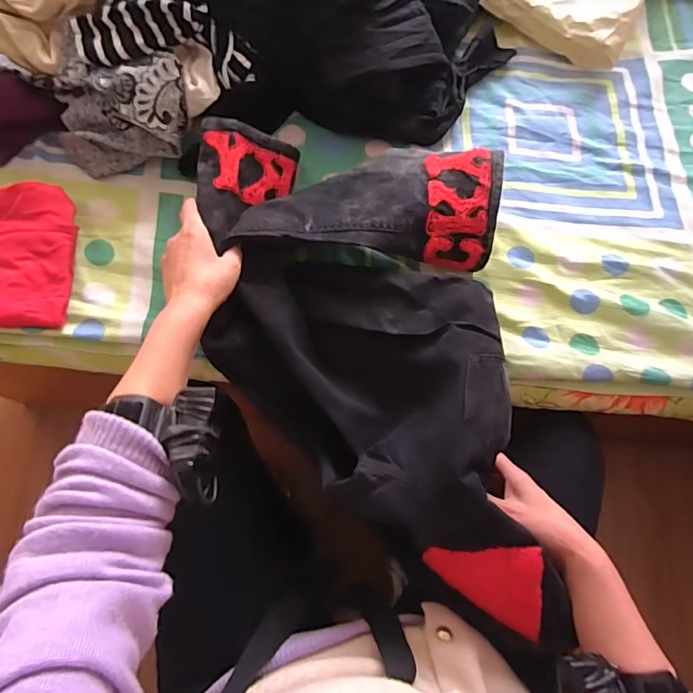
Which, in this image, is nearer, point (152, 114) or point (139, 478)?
point (139, 478)

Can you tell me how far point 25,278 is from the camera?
525mm

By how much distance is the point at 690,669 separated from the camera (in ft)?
2.707

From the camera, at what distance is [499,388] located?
45.4cm

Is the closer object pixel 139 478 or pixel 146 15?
pixel 139 478

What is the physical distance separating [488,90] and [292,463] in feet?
1.963

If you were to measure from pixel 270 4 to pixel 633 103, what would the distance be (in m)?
0.516

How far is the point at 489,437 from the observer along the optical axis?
0.438 meters

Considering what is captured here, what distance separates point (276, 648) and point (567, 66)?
84.1 centimetres

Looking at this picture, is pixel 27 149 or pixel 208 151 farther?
pixel 27 149

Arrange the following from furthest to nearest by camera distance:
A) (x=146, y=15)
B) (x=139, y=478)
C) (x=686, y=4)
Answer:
(x=686, y=4) > (x=146, y=15) > (x=139, y=478)

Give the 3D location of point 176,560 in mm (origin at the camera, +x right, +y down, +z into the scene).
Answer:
(-199, 251, 561)

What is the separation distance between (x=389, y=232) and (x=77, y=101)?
1.307 feet

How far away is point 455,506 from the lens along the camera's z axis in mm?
412

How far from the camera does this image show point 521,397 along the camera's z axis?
22.05 inches

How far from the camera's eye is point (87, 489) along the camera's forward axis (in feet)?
1.087

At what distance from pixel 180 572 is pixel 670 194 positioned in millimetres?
778

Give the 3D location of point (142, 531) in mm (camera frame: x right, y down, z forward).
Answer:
(-147, 133, 344)

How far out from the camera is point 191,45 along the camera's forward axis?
22.60 inches

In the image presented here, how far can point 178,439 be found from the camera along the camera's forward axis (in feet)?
1.216

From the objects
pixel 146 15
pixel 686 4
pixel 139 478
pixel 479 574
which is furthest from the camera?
pixel 686 4

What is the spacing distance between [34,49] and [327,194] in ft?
1.219

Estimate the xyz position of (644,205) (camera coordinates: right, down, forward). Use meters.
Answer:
(0.389, -0.184, 0.624)
